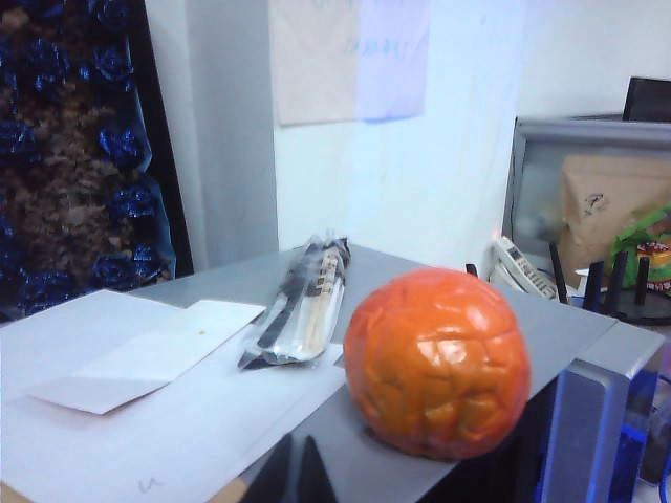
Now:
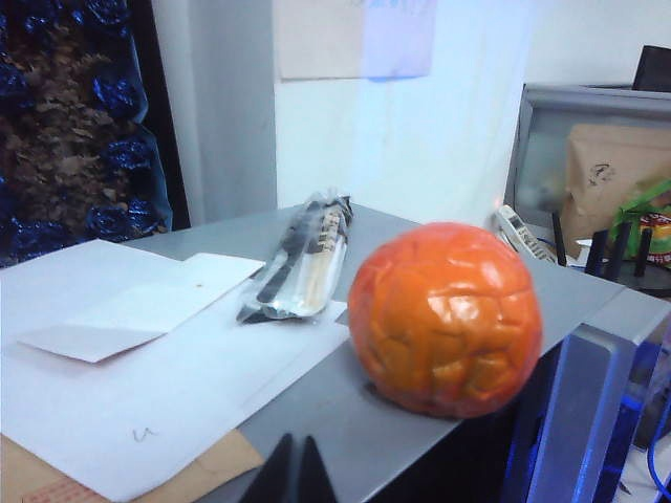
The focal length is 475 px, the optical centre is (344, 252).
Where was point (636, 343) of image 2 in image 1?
[629, 377]
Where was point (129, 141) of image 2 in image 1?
[134, 191]
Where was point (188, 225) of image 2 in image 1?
[191, 270]
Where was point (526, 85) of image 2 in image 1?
[518, 118]
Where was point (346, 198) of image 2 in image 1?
[344, 240]
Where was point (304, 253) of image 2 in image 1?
[303, 296]
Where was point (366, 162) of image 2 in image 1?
[364, 201]
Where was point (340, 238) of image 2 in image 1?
[337, 280]
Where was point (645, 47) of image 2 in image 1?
[632, 79]
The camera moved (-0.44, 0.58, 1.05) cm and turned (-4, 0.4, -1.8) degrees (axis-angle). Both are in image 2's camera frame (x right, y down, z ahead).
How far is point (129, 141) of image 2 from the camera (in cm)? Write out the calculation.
Same point in image 1: (134, 191)
Lens distortion: small
Without the rotation = (134, 191) rotated by (4, -0.4, 1.8) degrees = (130, 150)
Parallax in y = 150 - 141 = 9 px, too small to triangulate
Depth by eye: about 51.5 cm
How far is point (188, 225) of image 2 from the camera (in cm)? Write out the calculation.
Same point in image 1: (191, 270)
Lens distortion: small
Without the rotation = (191, 270) rotated by (4, -0.4, 1.8) degrees = (187, 232)
Parallax in y = 232 - 225 = 7 px, too small to triangulate
Depth by eye: about 54.5 cm
